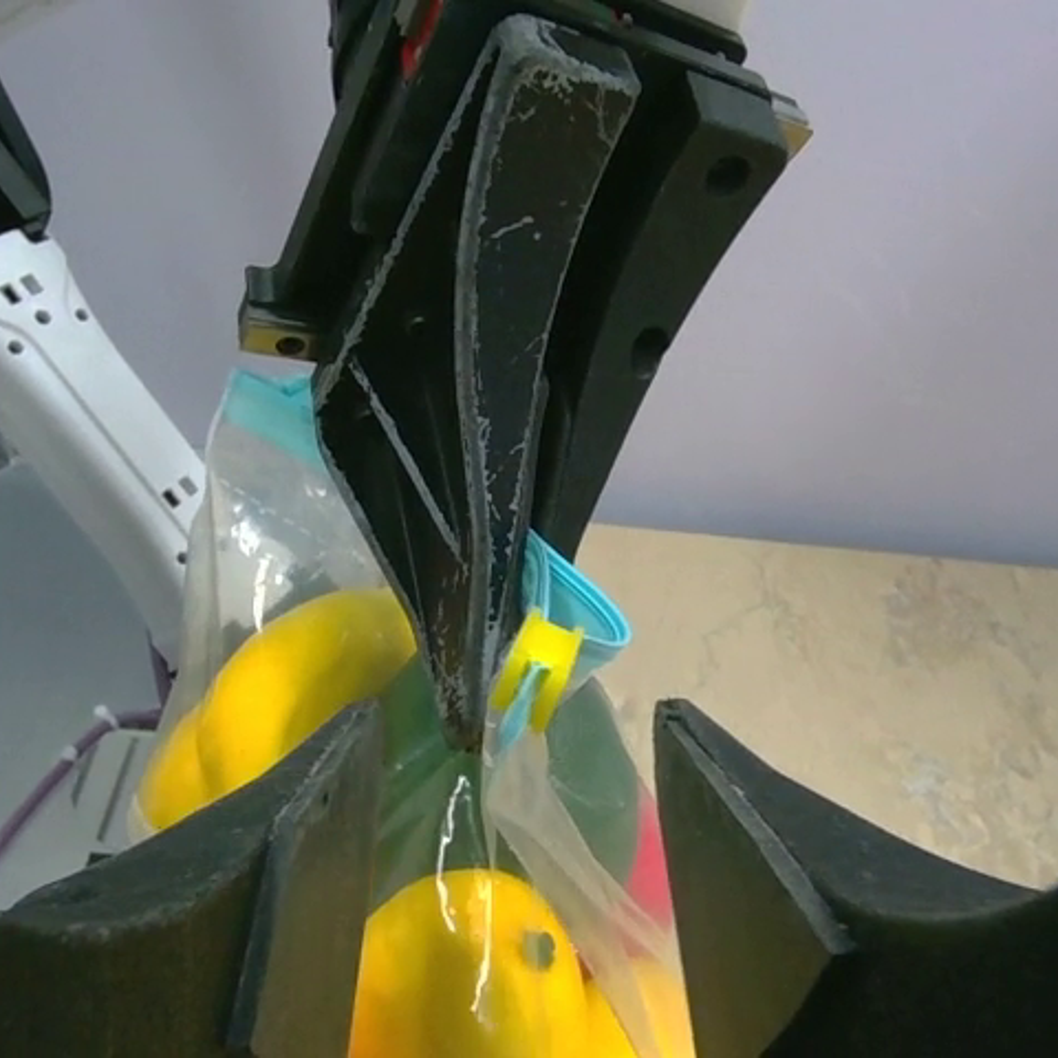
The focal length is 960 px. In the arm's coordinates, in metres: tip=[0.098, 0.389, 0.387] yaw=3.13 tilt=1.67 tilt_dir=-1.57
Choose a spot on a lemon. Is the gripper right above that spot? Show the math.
Lemon: pixel (470, 986)
Going straight down, the gripper lands at: (488, 854)
Gap right in the picture: about -0.002 m
Gap up in the picture: about -0.022 m
Picture right, in the arm's axes = (cos(yaw), sin(yaw)) = (cos(3.13), sin(3.13)) = (-1.000, 0.012)
Picture up, in the arm's axes = (-sin(yaw), cos(yaw)) = (-0.012, -1.000)
Move = gap right * picture right + gap up * picture up = -0.002 * (-1.000, 0.012) + (-0.022) * (-0.012, -1.000) = (0.002, 0.022) m
Goal = tip + move = (0.098, 0.389) + (0.002, 0.022) = (0.100, 0.411) m
Length of the move = sqrt(0.002^2 + 0.022^2) = 0.022 m
Lined up (within 0.02 m)? 0.022 >= 0.02, so no
